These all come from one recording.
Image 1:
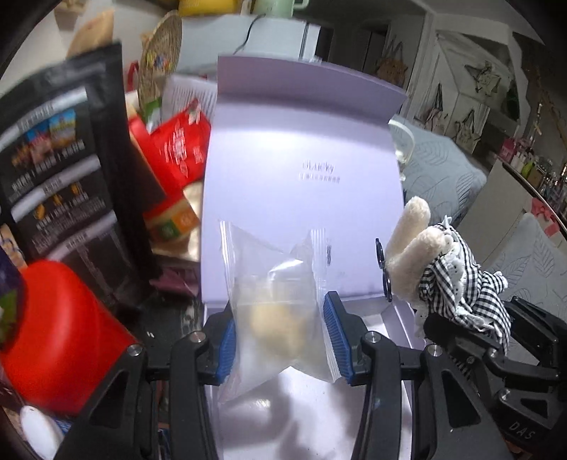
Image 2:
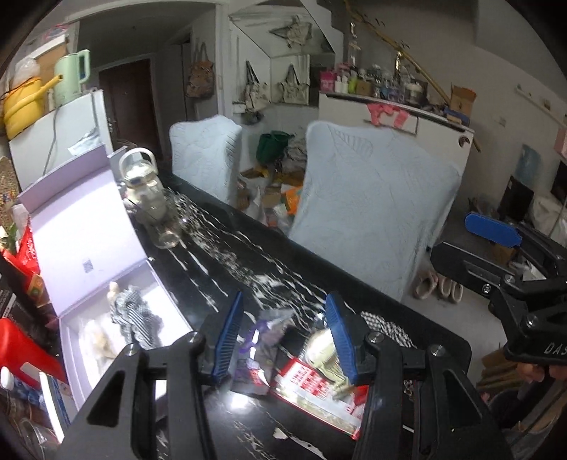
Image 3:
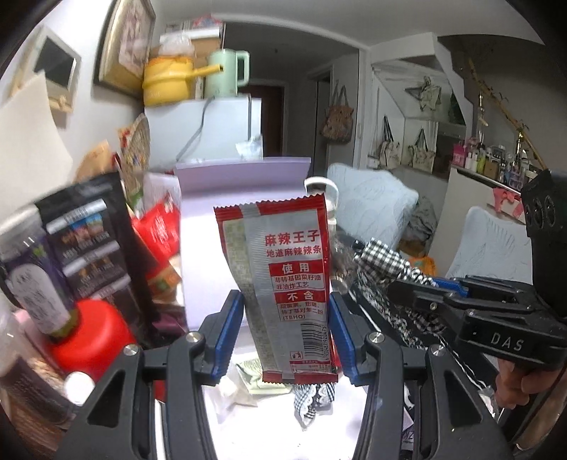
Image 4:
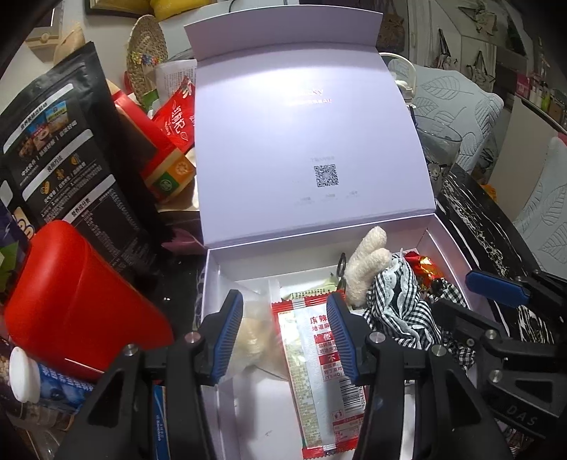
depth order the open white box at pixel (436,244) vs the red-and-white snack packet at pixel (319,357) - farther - The open white box
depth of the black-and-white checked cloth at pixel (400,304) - 12.8 cm
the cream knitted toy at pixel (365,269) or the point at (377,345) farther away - The cream knitted toy at pixel (365,269)
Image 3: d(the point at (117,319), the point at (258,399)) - 19.8 cm
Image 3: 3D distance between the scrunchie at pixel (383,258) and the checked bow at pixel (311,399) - 18.2 cm
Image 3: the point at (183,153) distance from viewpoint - 79.0 cm
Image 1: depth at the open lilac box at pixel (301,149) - 21.0 cm
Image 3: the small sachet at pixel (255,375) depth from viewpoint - 23.9 cm
